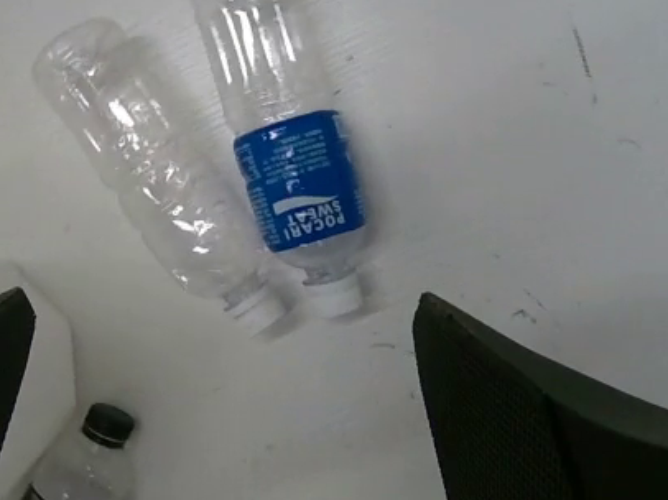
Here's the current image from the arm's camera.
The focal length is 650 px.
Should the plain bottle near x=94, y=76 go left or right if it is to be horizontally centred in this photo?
right
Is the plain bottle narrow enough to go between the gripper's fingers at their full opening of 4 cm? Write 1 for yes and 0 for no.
0
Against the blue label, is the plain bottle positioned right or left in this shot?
left
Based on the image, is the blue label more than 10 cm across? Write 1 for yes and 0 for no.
0
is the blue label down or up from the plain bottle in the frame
down
